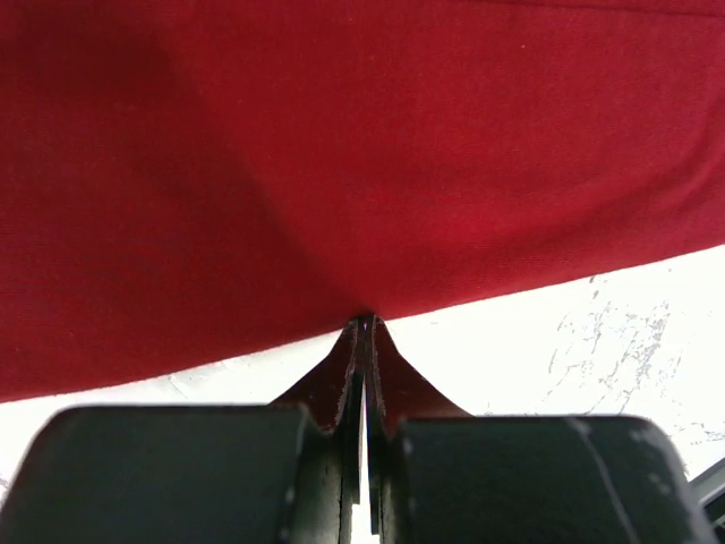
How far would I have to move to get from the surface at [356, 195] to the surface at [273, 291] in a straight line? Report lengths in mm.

38mm.

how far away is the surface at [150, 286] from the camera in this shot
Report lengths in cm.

12.2cm.

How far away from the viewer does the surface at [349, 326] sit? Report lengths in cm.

13.7cm.

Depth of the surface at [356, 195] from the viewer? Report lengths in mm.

132mm.

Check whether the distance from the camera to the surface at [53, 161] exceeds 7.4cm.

Yes.

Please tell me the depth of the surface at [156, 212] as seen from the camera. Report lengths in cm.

11.6cm.

